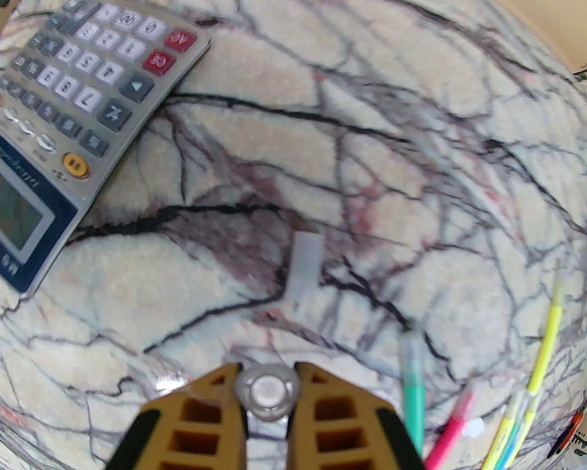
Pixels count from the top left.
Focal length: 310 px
The point at column 412, row 369 is at a depth of 0.16 m.
The point at column 337, row 237 is at a depth of 0.16 m.
In this photo, of the point at column 490, row 390 and the point at column 353, row 393, the more distant one is the point at column 490, row 390.
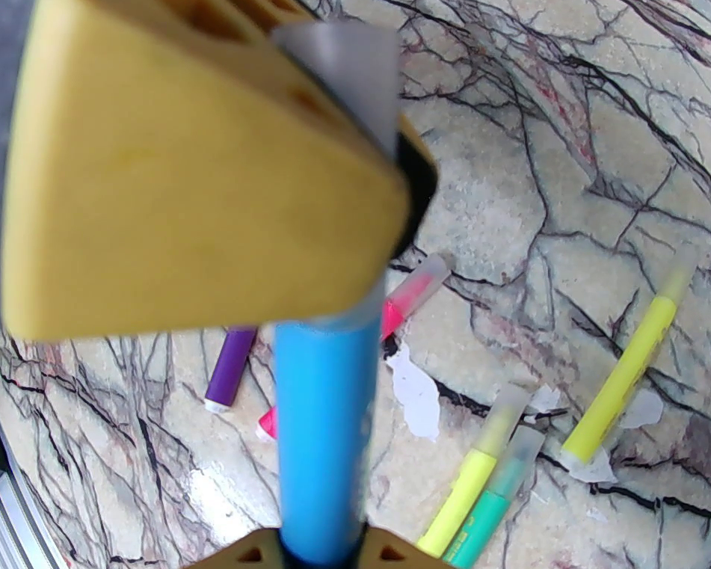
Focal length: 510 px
The point at column 354, row 511 is at a depth of 0.07 m.
The point at column 397, row 26 is at a depth of 0.34 m.
In this photo, of the point at column 127, row 348 and the point at column 682, row 509, the more distant one is the point at column 127, row 348.
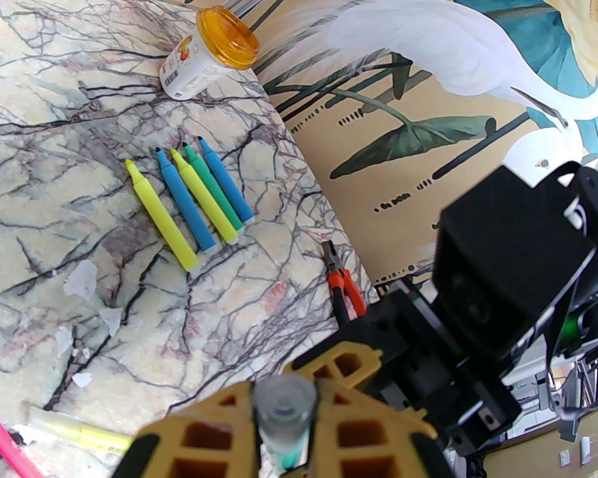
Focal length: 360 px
The point at column 556, row 283 is at a depth of 0.07 m.
The point at column 537, row 278 is at a depth of 0.07 m.
In this photo, of the point at column 569, row 269 and the point at column 167, row 137, the more distant one is the point at column 167, row 137.
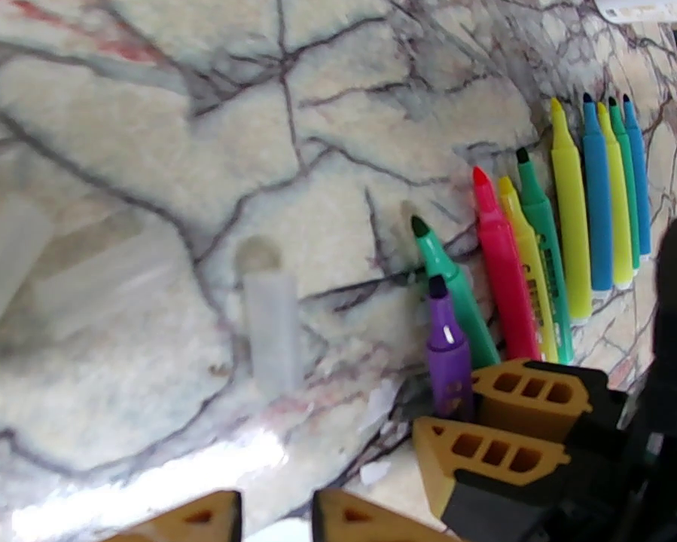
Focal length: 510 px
The point at column 47, row 425 is at a depth of 0.12 m.
The point at column 670, row 209 is at a depth of 0.41 m.
In this photo, of the point at column 653, row 252 and the point at column 410, row 423, the more distant one is the point at column 653, row 252.
